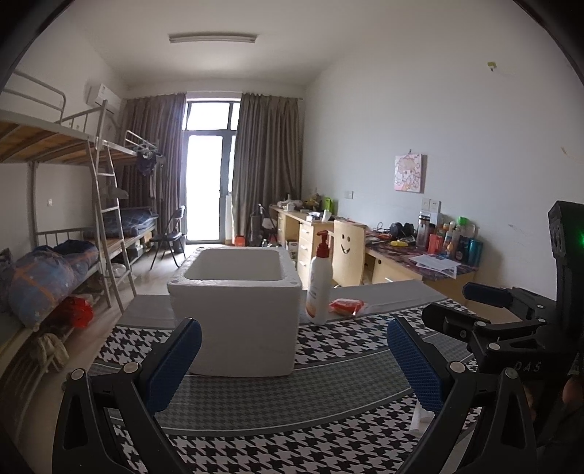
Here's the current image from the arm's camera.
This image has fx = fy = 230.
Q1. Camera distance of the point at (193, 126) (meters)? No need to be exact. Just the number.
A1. 3.2

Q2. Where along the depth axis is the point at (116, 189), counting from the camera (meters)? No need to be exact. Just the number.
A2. 1.5

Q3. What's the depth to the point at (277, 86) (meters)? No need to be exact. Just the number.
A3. 3.2

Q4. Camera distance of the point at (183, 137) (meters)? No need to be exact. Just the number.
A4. 3.1

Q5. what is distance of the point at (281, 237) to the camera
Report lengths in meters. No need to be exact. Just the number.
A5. 3.0

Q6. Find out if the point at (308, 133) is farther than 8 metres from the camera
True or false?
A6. False.

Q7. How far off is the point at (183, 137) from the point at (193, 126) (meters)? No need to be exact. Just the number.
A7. 0.3

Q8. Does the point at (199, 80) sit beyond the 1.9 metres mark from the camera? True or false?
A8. True.

